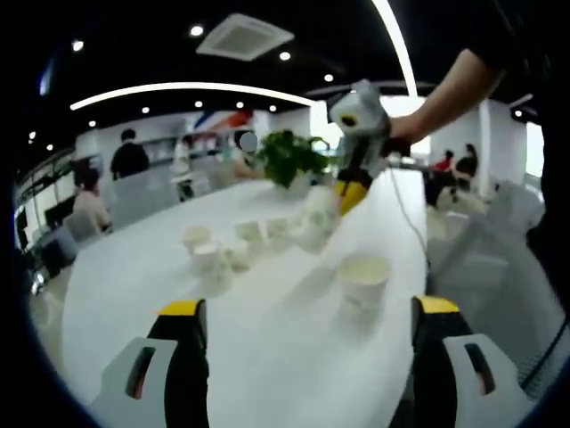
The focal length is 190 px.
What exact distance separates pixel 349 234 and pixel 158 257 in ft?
1.799

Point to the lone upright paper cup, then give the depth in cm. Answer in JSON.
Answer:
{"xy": [362, 278], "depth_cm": 21.2}

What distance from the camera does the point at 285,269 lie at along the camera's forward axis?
376 mm

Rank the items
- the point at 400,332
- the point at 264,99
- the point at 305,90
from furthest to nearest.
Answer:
the point at 264,99 → the point at 305,90 → the point at 400,332

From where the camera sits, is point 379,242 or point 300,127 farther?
point 300,127

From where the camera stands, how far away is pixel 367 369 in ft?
0.546

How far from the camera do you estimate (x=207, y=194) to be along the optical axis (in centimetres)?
111.0

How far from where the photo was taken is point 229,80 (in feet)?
10.671

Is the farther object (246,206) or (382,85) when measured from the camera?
(382,85)

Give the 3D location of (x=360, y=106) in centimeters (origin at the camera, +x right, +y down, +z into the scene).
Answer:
(7.6, -15.5, 22.0)

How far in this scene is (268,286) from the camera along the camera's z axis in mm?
329

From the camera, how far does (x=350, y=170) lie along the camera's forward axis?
0.278 metres

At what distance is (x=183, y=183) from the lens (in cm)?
232.8

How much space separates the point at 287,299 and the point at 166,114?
5.328 meters

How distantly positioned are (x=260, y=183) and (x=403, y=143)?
117.2cm

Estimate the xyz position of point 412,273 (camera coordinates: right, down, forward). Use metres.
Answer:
(0.215, 0.107, 0.324)

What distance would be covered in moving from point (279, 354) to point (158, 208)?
3.519 ft

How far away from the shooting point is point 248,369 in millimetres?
174
